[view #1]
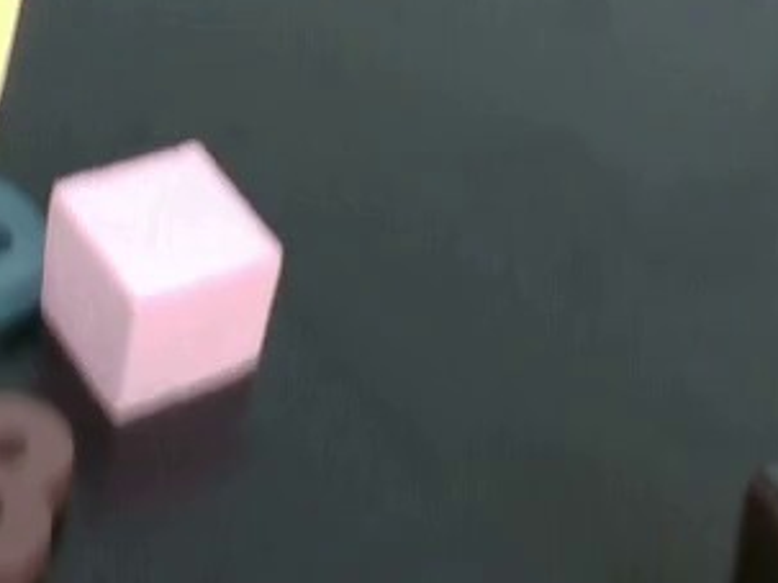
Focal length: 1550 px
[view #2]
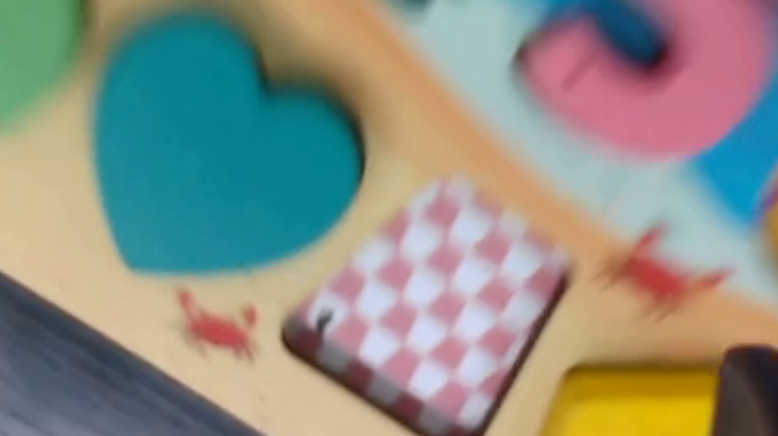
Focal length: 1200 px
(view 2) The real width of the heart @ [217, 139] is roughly 0.036 m.
